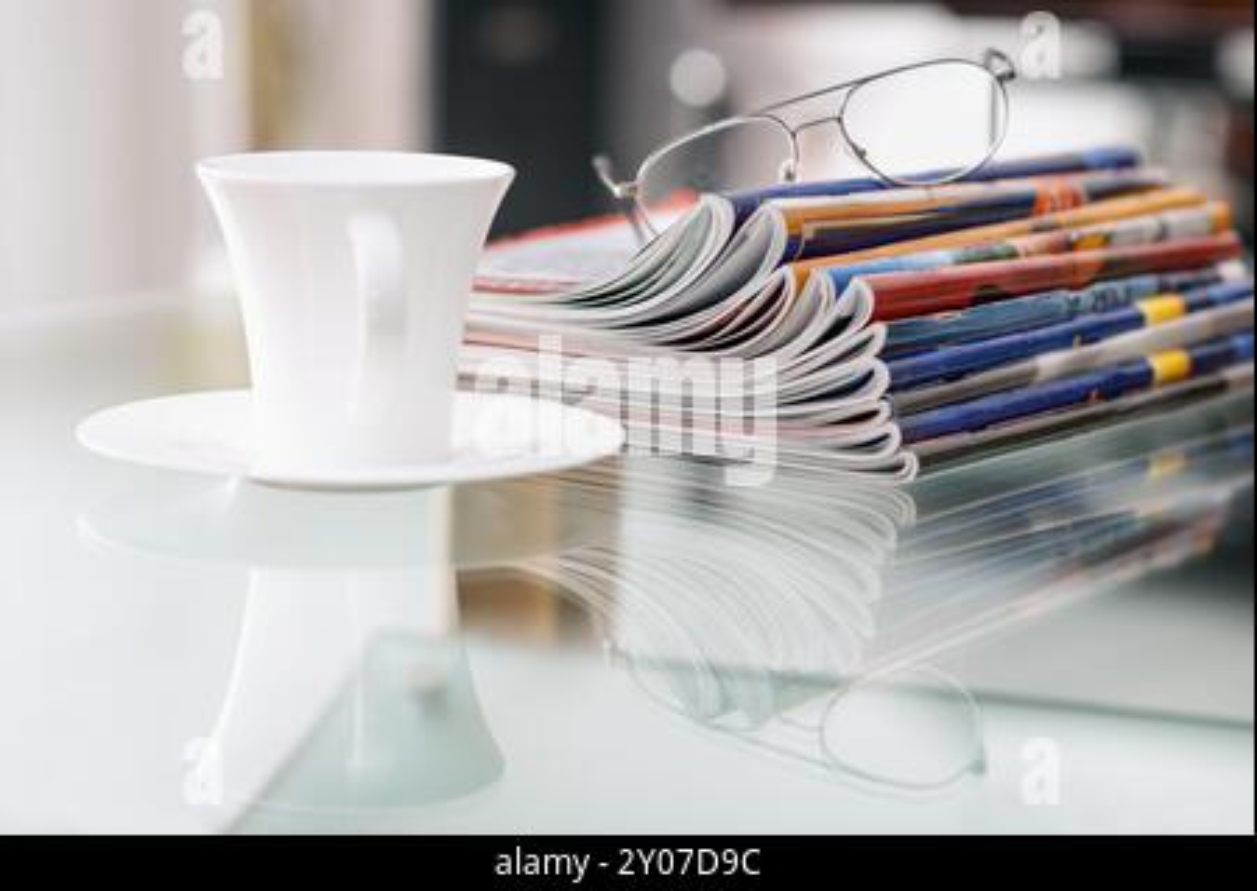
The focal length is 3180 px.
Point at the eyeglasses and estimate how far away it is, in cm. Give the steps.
Position in the image: (856, 118)
Edges: (604, 185), (1006, 96)
Size in the image = sqrt((1006 - 604)^2 + (185 - 96)^2) = 412 px
True size: about 12.8 cm
Depth = focal length * true size / size in the image = 3180 * 12.8 / 412 = 98.8 cm
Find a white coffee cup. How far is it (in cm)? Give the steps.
Position in the image: (353, 297)
Edges: (347, 467), (358, 152)
Size in the image = sqrt((358 - 347)^2 + (467 - 152)^2) = 315 px
True size: about 8.3 cm
Depth = focal length * true size / size in the image = 3180 * 8.3 / 315 = 83.8 cm
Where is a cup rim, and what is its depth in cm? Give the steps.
Position in the image: (350, 168)
Edges: (196, 166), (512, 168)
Size in the image = sqrt((512 - 196)^2 + (168 - 166)^2) = 316 px
True size: about 8.7 cm
Depth = focal length * true size / size in the image = 3180 * 8.7 / 316 = 87.6 cm
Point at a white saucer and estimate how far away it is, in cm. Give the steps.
Position in the image: (476, 442)
Edges: (79, 437), (621, 442)
Size in the image = sqrt((621 - 79)^2 + (442 - 437)^2) = 542 px
True size: about 14.9 cm
Depth = focal length * true size / size in the image = 3180 * 14.9 / 542 = 87.4 cm
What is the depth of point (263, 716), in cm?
69.7
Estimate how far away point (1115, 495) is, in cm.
89.9
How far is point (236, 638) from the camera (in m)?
0.742
